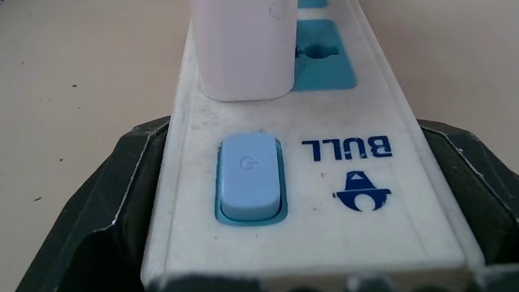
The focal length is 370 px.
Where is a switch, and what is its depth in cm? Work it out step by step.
Position in the image: (249, 171)
Opposite edges: (245, 133), (252, 220)
Span in the image = √((252 - 245)² + (220 - 133)²) = 87 px
Real span ≈ 1.7 cm
Depth = focal length × real span / span in the image = 370 × 1.7 / 87 = 7.2 cm
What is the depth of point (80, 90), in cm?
15.9
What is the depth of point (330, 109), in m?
0.084
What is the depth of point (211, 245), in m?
0.062
